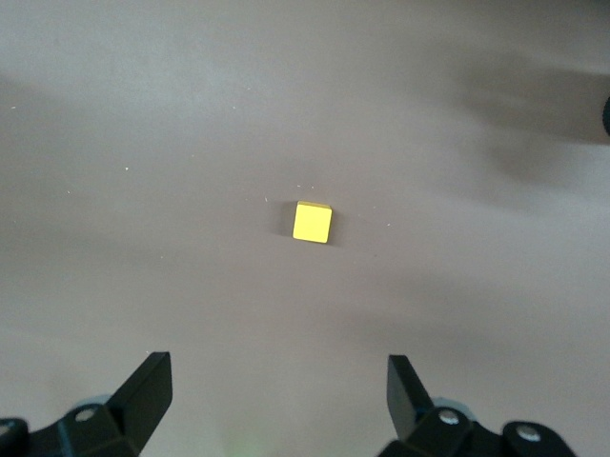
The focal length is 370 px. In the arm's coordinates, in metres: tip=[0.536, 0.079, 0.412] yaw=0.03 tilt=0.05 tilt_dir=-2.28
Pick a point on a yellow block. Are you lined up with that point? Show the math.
Yellow block: at (312, 219)
Going straight down, the gripper lands at: (306, 232)
Error right in the image ≈ 0.009 m
Error up in the image ≈ 0.019 m
Image right, in the arm's axes = (cos(yaw), sin(yaw)) = (cos(0.03), sin(0.03)) = (1.000, 0.030)
Image up, in the arm's axes = (-sin(yaw), cos(yaw)) = (-0.030, 1.000)
Move = error right · image right + error up · image up = 0.009 · (1.000, 0.030) + 0.019 · (-0.030, 1.000) = (0.008, 0.019) m
Target = tip + move = (0.536, 0.079) + (0.008, 0.019) = (0.544, 0.098) m
Distance to move = √(0.008² + 0.019²) = 0.021 m
Lined up (within 0.02 m)? 0.021 ≥ 0.02, so no
